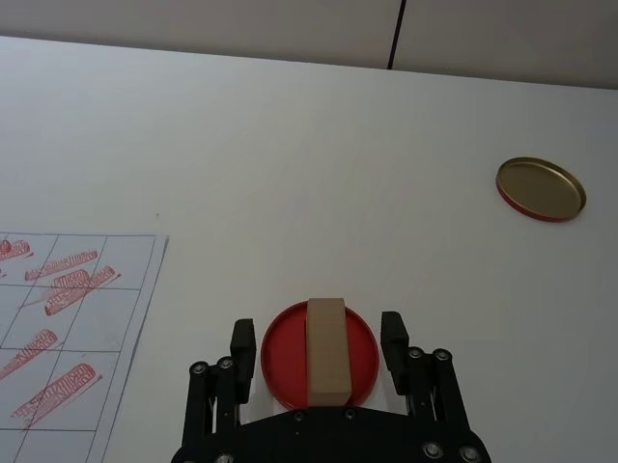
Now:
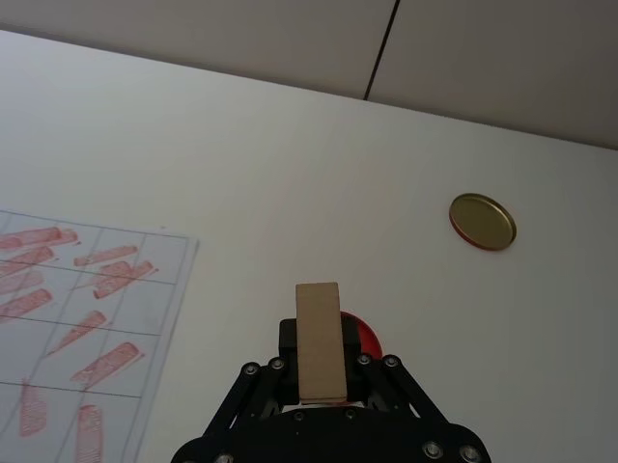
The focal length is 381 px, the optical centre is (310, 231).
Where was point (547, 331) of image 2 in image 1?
out of view
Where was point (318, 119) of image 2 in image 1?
[335, 91]
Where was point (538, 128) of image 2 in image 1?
[602, 84]
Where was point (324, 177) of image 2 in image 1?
[344, 150]
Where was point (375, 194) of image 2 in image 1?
[404, 165]
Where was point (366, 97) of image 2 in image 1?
[390, 66]
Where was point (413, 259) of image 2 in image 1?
[454, 236]
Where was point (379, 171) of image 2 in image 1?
[408, 140]
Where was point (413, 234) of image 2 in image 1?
[453, 208]
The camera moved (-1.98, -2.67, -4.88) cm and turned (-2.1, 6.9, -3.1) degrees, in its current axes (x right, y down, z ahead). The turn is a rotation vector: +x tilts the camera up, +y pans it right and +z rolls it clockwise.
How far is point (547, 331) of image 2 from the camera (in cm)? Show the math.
In image 1: out of view, so can't triangulate
Depth ≈ 32.3 cm
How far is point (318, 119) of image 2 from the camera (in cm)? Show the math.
In image 1: (335, 91)
Lens distortion: small
With the camera's turn undone = (335, 91) rotated by (2.1, -6.9, 3.1) degrees = (297, 76)
Disparity in y = 76 − 119 = -43 px
Pixels from centre = 76 − 231 = -155 px
Depth = (focal length × move down − pixels from centre × move ahead) / disparity = (381 × (-2.67) − (-155) × (-4.88)) / (-43) = (-1017.27 − 756.4) / (-43) = -1773.67 / (-43) = 41.2 cm
